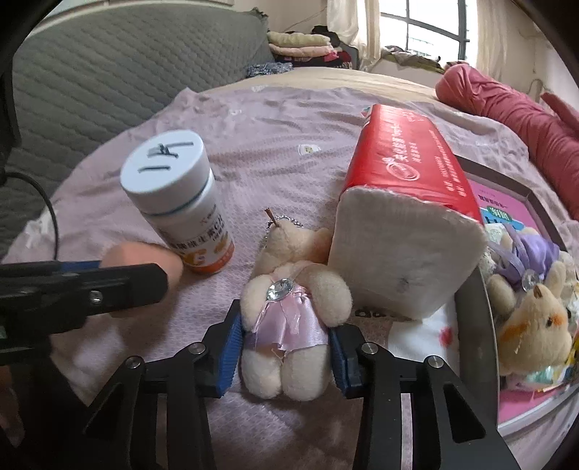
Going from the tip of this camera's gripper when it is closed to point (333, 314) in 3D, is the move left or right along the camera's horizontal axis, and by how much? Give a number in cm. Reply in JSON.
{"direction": "right", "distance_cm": 2.0}

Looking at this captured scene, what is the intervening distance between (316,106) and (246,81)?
70.6 cm

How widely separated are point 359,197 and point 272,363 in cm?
7.9

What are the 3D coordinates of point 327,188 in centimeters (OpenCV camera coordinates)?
(4.2, -5.9, 21.8)

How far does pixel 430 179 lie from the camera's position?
0.081 meters

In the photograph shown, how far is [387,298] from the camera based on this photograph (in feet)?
0.385

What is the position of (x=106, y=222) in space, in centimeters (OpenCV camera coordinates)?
(-21.2, -2.9, 20.0)

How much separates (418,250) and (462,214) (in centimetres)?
2.6

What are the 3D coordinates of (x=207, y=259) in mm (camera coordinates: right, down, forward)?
(-54, 9, 148)

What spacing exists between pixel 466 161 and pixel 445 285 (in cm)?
24.0

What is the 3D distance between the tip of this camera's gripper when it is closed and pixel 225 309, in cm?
4.3

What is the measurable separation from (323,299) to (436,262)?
0.056 m

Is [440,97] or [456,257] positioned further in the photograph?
[440,97]

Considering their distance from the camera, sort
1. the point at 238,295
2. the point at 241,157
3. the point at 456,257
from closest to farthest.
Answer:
the point at 456,257, the point at 238,295, the point at 241,157

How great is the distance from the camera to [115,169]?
0.967 ft

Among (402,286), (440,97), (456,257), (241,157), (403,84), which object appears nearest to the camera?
(456,257)

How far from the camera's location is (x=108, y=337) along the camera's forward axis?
118 millimetres

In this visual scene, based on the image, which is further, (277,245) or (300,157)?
(300,157)

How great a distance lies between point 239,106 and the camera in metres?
0.450

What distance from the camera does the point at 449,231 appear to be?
0.241 ft

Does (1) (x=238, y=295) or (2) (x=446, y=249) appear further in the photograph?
(1) (x=238, y=295)

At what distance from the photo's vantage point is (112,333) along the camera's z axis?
121mm

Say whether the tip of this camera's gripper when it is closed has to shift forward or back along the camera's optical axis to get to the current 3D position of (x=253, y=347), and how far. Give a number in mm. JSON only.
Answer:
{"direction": "back", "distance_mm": 36}

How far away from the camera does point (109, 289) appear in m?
0.065

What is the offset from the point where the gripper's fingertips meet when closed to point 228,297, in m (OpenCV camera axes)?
(-0.040, -0.002, 0.020)

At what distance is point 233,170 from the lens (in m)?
0.243

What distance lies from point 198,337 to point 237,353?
4.9 centimetres
